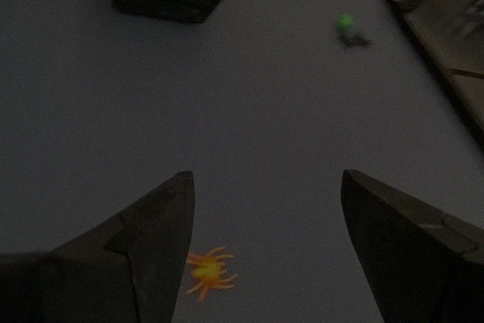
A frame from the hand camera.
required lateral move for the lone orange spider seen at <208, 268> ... Left.
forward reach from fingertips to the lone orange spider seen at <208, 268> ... 7 centimeters.
